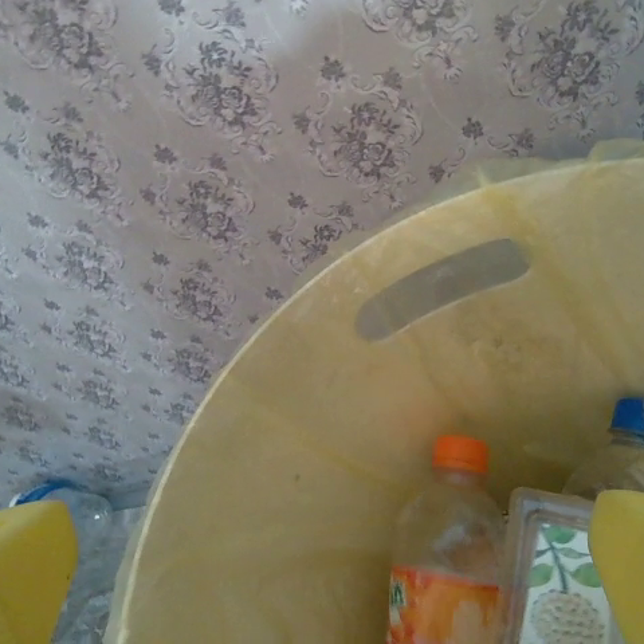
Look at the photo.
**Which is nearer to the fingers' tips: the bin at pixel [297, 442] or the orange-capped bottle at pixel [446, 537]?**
Of the two candidates, the bin at pixel [297, 442] and the orange-capped bottle at pixel [446, 537], the one nearest the TCP is the bin.

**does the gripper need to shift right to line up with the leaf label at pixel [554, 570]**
yes

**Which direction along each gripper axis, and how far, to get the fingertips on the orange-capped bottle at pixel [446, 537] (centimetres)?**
In the gripper's frame, the offset from the fingertips to the orange-capped bottle at pixel [446, 537] is 5.9cm right, 13.7cm down and 12.1cm forward.

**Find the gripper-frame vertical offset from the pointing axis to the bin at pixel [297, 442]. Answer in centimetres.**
The TCP, moving up or down in the gripper's frame to center on the bin at pixel [297, 442], needs to go 8.5cm down.

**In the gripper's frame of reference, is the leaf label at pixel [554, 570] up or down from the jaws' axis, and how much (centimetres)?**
Measured in the wrist cam image, the leaf label at pixel [554, 570]'s vertical distance from the end effector's aim line is 9.6cm down.

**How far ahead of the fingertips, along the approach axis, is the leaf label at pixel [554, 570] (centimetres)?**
Looking down the gripper's axis, the fingertips are behind the leaf label at pixel [554, 570] by 6.7cm.

